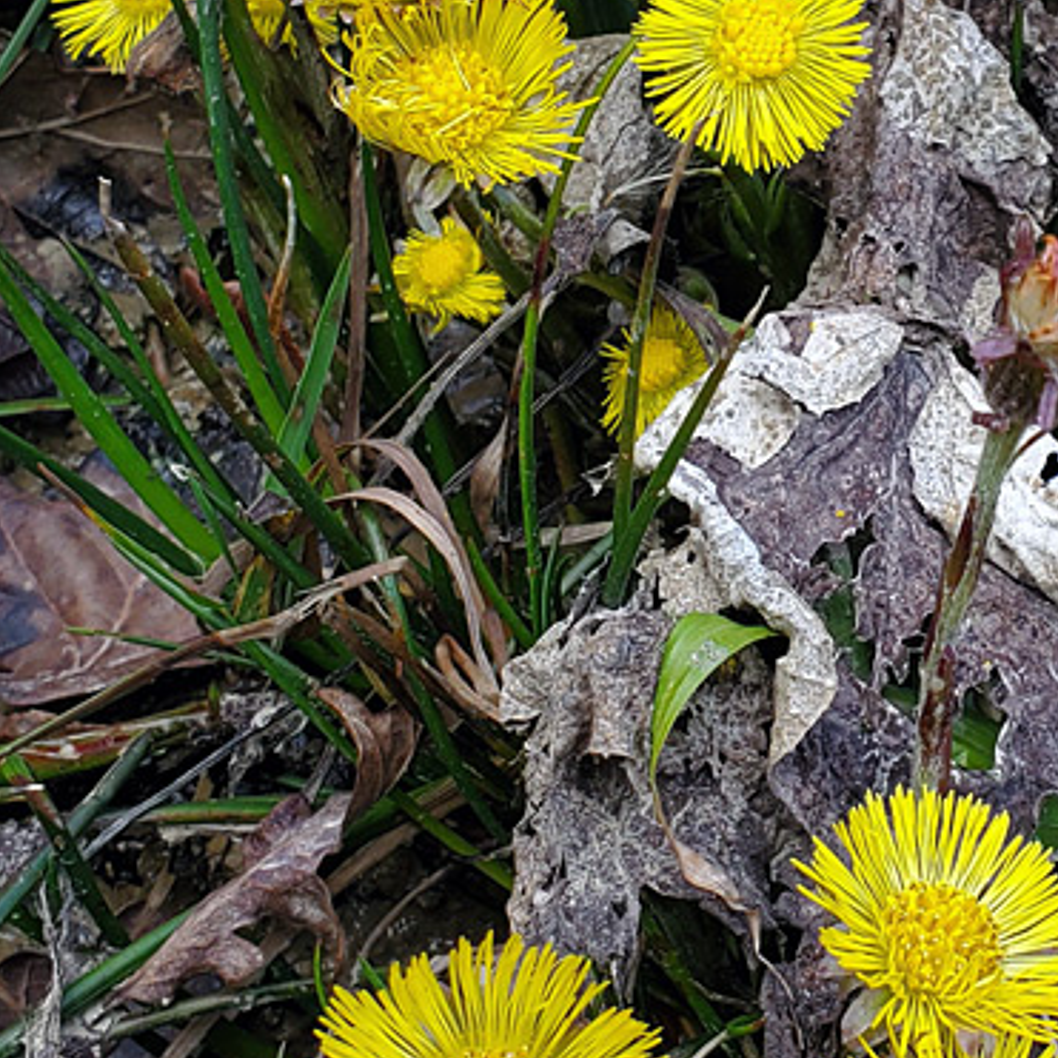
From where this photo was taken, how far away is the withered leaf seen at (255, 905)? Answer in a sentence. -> From the viewpoint of this photo, the withered leaf seen at (255, 905) is 25.4 cm away.
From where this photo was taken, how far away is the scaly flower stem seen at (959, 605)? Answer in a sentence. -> From the viewpoint of this photo, the scaly flower stem seen at (959, 605) is 23.5 cm away.
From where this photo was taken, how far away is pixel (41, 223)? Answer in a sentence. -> From the viewpoint of this photo, pixel (41, 223) is 32.9 cm away.
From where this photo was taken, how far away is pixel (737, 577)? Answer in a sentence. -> From the viewpoint of this photo, pixel (737, 577) is 25.3 cm away.
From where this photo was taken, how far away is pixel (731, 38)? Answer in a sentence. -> From the viewpoint of this photo, pixel (731, 38) is 25.6 cm away.
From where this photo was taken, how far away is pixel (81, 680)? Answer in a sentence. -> From the viewpoint of this photo, pixel (81, 680) is 28.1 cm away.
